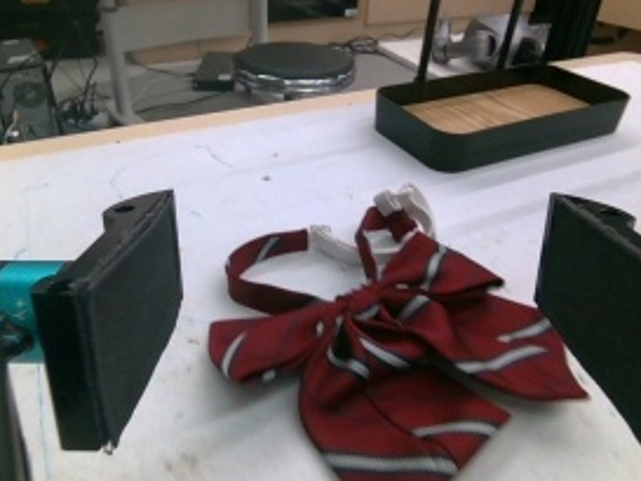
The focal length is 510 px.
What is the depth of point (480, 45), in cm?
238.5
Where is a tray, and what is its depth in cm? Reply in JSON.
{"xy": [466, 113], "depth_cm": 42.4}
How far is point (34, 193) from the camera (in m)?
0.317
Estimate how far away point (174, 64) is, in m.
2.501
